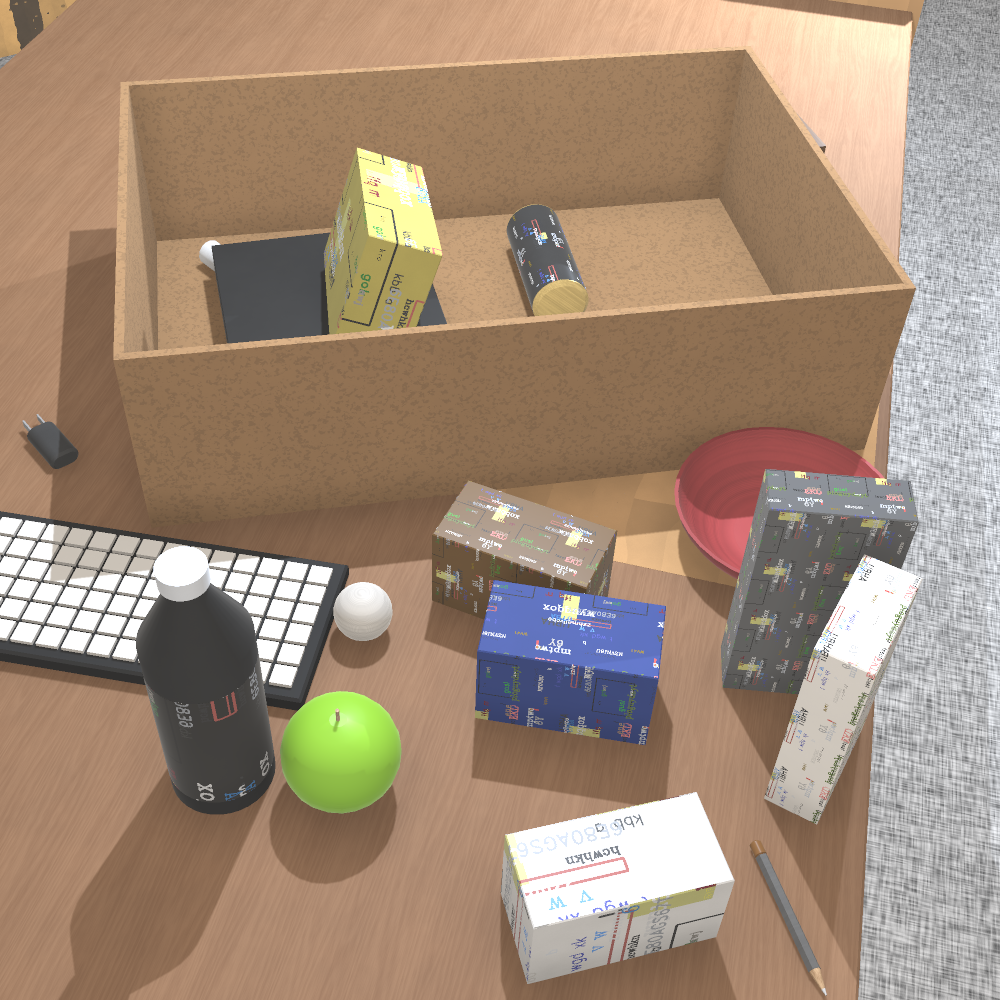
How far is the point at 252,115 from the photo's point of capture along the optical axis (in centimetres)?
121.9

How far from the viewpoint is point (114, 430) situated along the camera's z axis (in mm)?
1104

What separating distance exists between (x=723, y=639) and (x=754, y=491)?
16.9 cm

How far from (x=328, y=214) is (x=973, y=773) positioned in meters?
1.086

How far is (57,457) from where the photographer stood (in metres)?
1.059

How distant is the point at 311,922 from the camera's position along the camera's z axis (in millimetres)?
800

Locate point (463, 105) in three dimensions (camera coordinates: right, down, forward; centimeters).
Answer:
(-3.5, -38.0, 125.2)

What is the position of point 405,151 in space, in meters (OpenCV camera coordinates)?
(-0.093, -0.342, 1.276)

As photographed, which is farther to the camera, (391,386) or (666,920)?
(391,386)

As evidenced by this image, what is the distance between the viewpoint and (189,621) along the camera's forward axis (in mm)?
737

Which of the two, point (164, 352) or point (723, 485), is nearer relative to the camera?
point (164, 352)

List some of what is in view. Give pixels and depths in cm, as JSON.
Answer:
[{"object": "plug", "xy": [51, 444], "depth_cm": 106.6}]

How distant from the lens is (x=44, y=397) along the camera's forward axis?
1.130 m

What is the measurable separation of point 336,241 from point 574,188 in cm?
32.0

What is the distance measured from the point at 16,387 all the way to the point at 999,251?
2.013 meters

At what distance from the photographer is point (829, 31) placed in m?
1.678

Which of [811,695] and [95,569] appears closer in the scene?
[811,695]

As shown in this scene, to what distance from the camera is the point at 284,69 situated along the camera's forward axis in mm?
1557
